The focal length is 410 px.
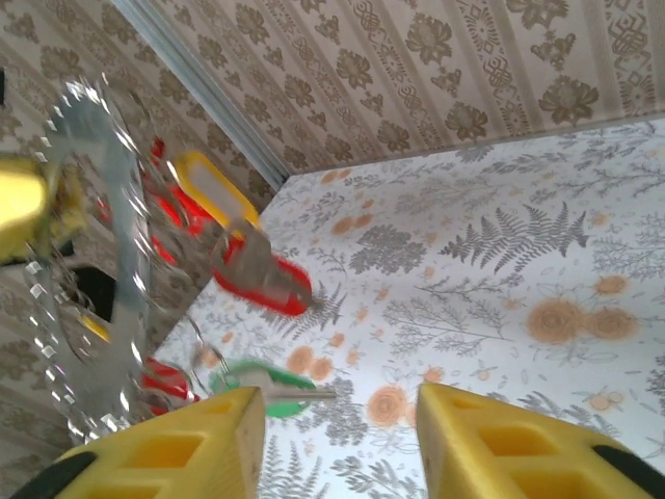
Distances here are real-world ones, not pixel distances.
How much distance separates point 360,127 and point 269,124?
0.766 ft

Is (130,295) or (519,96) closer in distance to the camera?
(130,295)

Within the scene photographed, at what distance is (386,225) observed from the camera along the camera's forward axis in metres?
0.59

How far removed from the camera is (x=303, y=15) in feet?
2.02

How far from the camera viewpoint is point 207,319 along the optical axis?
2.316 feet

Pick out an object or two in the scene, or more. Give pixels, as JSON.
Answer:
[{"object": "yellow tag", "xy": [213, 187]}, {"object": "green tag", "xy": [283, 409]}]

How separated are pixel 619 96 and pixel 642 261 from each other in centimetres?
24.3

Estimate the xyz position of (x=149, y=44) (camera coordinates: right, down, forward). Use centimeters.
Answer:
(-36.6, -40.2, 78.8)

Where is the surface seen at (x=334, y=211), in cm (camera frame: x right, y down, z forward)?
(-0.3, -6.5, 70.6)

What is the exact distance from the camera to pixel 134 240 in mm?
126

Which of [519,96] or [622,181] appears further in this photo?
[519,96]

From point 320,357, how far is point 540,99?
437 mm

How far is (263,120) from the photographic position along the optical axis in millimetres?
874

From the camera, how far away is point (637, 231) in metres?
0.37

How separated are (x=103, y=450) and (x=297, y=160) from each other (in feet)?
2.95

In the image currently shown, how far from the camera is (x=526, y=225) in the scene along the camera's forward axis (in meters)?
0.45

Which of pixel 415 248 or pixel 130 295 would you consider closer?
pixel 130 295

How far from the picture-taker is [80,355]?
0.17 m
